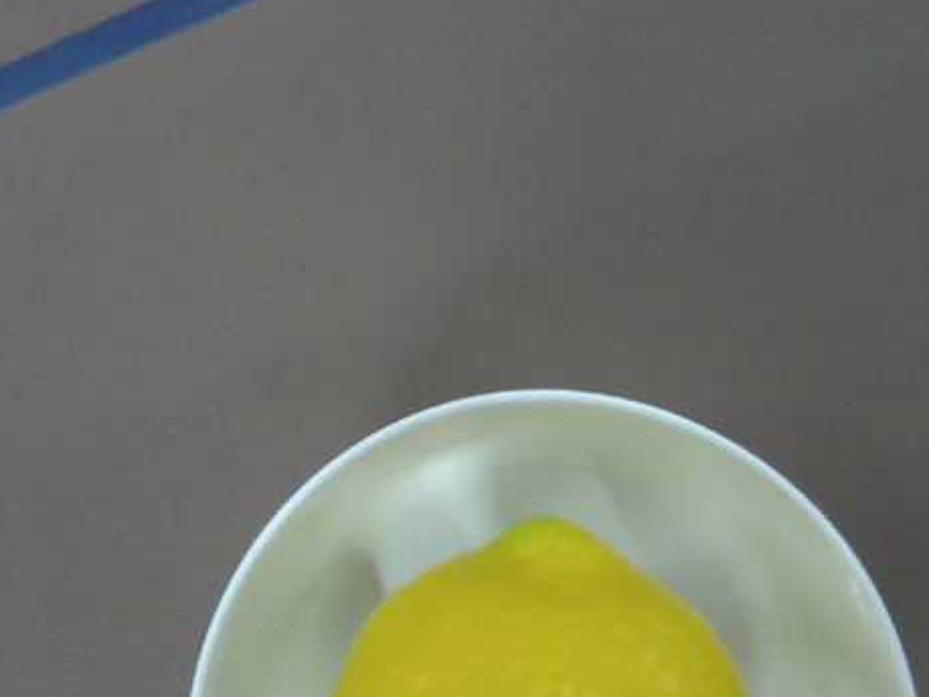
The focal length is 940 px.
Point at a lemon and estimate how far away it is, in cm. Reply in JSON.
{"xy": [539, 659], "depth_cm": 13.7}
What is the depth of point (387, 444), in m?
0.180
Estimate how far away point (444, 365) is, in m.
0.201
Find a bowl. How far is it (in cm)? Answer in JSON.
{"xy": [288, 556], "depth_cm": 17.7}
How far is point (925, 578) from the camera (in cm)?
19.0
